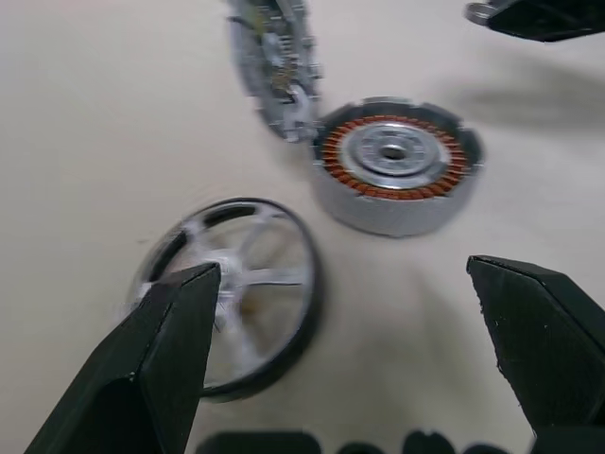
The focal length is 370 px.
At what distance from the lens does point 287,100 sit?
177mm

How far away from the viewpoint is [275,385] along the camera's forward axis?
0.465 feet

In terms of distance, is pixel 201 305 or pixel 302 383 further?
pixel 302 383

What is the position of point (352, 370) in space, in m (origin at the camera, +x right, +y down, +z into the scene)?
(0.019, 0.053, 0.142)

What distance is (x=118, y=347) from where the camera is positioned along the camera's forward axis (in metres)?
0.063

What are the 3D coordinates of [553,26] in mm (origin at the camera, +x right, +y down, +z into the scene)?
(116, -94, 170)

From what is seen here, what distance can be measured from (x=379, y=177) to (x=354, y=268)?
0.046 m

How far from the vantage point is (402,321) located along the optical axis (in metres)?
0.154

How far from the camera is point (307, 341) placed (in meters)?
0.151

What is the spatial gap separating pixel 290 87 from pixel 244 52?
0.034 metres

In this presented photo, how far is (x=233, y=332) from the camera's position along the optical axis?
0.132m

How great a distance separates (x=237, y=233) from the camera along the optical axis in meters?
0.165

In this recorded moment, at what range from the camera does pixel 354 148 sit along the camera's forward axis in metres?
0.196

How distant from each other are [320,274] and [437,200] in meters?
0.064

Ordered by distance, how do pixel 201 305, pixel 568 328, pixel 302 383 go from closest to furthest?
1. pixel 568 328
2. pixel 201 305
3. pixel 302 383

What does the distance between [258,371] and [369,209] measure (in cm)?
9.0

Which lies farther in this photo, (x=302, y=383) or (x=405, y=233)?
(x=405, y=233)

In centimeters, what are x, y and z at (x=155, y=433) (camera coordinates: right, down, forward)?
(-2.5, 3.4, 6.2)

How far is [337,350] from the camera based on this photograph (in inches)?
5.82

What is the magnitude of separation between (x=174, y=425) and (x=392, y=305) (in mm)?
111

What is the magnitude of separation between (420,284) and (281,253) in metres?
0.065

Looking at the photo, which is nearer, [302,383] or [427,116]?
[302,383]

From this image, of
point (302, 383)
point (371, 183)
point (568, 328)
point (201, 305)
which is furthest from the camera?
point (371, 183)
